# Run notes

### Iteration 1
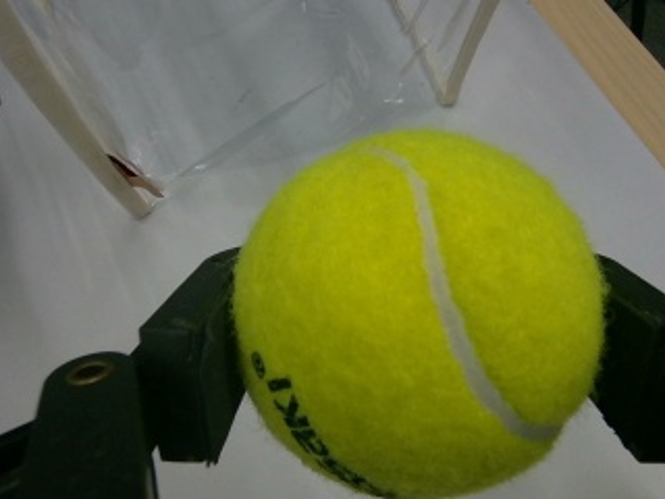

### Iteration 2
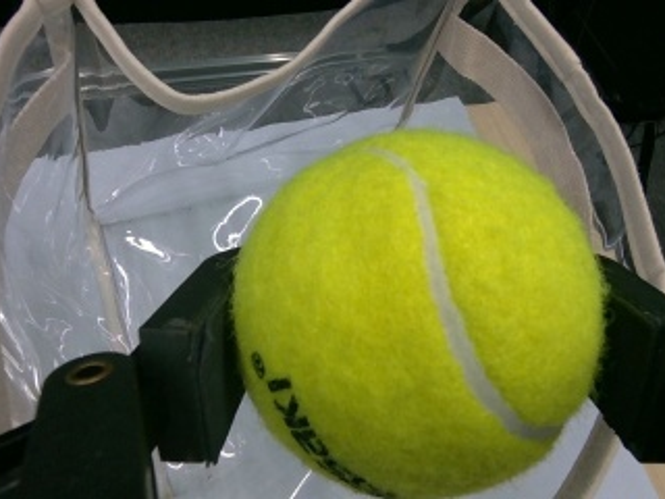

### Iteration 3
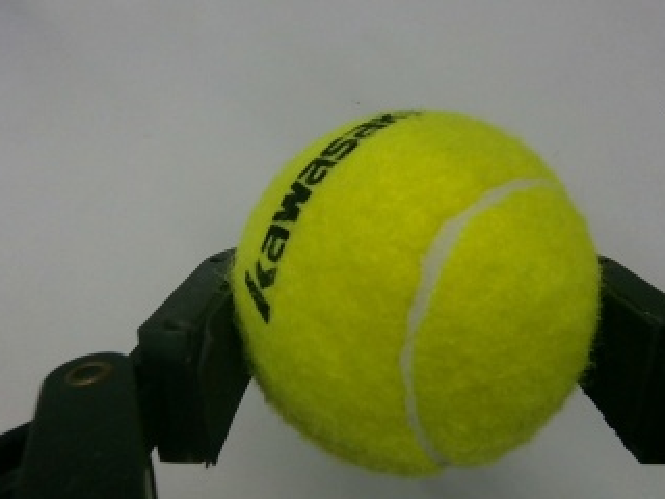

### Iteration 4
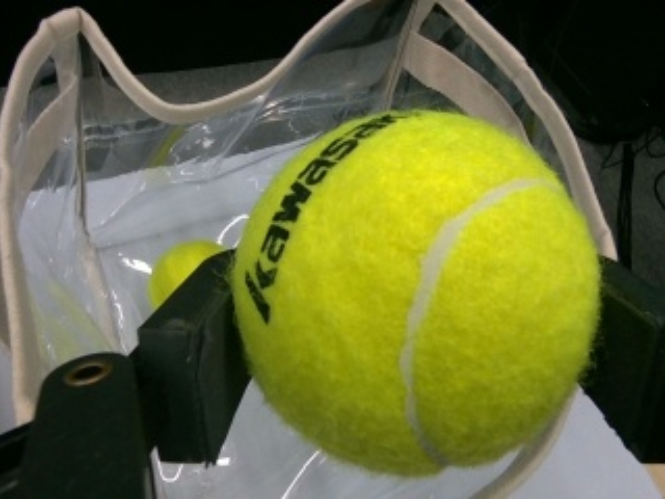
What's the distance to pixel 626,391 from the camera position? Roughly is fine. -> Approx. 3 inches.
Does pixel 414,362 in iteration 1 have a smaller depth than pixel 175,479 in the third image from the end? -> Yes.
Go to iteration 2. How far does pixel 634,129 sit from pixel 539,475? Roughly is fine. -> Approx. 57 inches.
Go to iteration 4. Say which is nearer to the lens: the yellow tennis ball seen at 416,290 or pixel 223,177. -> The yellow tennis ball seen at 416,290.
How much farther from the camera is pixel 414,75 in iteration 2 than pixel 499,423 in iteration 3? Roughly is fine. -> 9 inches.
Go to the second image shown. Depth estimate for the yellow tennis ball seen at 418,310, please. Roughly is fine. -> Approx. 2 inches.
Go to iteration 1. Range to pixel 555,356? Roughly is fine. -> Approx. 2 inches.
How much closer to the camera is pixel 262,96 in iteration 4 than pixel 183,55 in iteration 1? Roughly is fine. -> 4 inches.
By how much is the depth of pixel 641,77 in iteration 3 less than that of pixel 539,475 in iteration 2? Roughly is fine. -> 5 inches.
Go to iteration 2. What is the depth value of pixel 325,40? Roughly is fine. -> Approx. 8 inches.
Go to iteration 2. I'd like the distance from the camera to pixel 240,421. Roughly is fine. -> Approx. 12 inches.
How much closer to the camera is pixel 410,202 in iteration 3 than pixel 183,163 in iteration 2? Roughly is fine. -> 12 inches.
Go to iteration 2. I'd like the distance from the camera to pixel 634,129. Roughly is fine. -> Approx. 54 inches.
